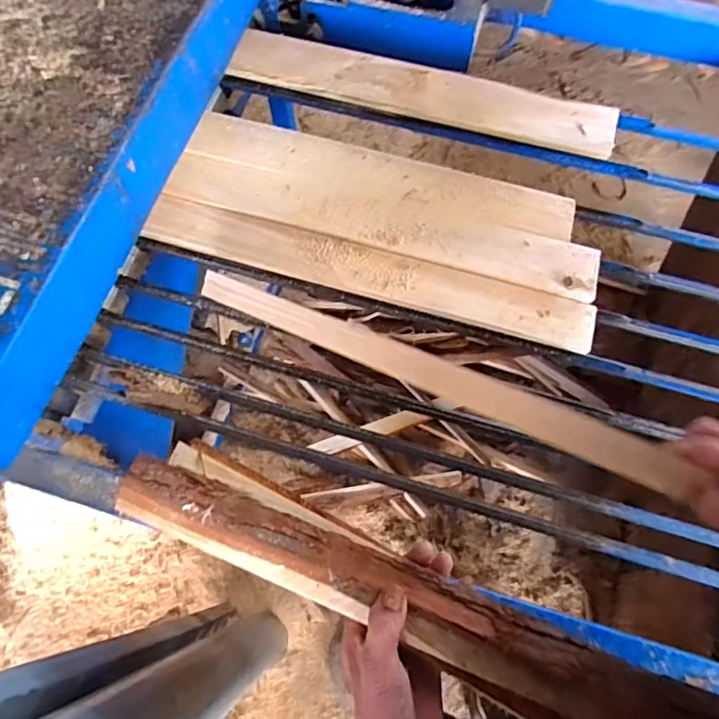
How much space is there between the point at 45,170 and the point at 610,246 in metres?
1.611

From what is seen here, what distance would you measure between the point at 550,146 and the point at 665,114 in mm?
1605

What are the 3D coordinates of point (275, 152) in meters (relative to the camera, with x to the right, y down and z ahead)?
(-0.099, -0.246, 0.612)

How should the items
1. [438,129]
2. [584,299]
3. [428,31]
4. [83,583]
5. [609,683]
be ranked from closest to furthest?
[609,683] → [584,299] → [438,129] → [428,31] → [83,583]

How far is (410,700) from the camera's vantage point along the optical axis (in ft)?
1.249

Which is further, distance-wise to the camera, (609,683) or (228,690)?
(228,690)

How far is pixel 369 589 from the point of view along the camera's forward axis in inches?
15.77

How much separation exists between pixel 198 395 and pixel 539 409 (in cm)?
33.2

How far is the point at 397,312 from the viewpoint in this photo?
563mm

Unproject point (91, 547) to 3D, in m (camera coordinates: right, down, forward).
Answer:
(-0.615, 0.431, 1.185)

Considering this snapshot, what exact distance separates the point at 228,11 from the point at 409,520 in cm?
109.3

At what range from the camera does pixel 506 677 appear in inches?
14.62

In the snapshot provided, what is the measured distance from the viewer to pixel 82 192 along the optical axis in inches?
17.72

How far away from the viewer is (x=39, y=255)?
43.1 centimetres

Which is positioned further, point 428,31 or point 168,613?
point 168,613

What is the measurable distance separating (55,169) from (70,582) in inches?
42.44

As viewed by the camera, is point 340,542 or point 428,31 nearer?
point 340,542

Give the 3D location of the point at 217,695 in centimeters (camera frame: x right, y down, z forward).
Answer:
(-18.6, 44.0, 67.7)

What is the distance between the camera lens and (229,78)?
0.685 meters

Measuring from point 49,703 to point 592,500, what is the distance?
0.534 meters

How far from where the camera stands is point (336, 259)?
0.563 m

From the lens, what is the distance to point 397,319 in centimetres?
56.4

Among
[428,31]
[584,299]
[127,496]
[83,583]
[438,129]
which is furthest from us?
[83,583]
